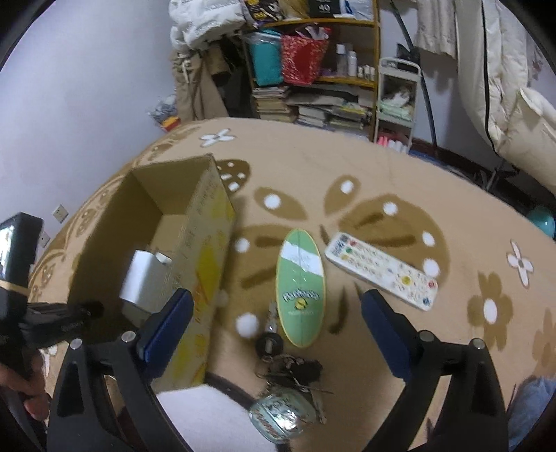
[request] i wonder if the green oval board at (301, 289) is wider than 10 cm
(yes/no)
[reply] no
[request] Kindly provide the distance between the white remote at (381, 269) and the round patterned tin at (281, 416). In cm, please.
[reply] 18.5 cm
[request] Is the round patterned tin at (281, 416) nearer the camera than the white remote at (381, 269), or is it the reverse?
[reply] the round patterned tin
